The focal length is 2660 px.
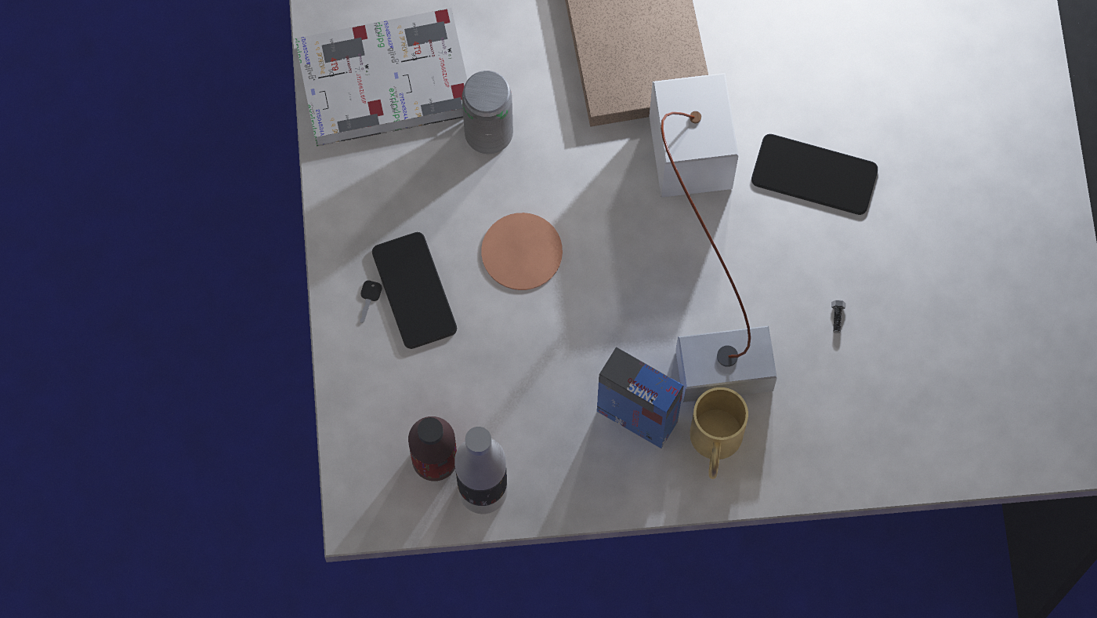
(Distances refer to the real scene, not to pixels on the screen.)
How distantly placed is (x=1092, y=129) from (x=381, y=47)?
2.962 ft

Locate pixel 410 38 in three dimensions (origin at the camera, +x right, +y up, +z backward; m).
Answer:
(-0.177, 0.346, -3.397)

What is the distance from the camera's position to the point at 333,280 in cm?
332.7

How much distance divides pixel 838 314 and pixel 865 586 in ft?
2.894

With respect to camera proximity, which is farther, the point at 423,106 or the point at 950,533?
the point at 950,533

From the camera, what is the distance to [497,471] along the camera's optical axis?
3.096 meters

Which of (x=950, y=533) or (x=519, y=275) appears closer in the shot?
(x=519, y=275)

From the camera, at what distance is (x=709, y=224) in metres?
3.350

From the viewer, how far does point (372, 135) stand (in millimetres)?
3388

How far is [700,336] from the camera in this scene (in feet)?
10.630

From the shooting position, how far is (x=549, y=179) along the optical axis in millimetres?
3370

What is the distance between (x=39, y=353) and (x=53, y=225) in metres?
0.215

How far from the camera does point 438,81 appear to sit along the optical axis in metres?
3.378

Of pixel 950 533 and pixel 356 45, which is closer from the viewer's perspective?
pixel 356 45

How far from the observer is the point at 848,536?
4.091 meters

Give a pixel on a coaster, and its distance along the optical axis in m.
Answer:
(522,251), 3.335 m

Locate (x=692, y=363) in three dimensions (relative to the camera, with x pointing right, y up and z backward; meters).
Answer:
(0.175, -0.066, -3.229)

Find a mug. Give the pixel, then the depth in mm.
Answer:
[718, 425], 3263 mm

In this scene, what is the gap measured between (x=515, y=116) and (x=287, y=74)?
3.353 ft
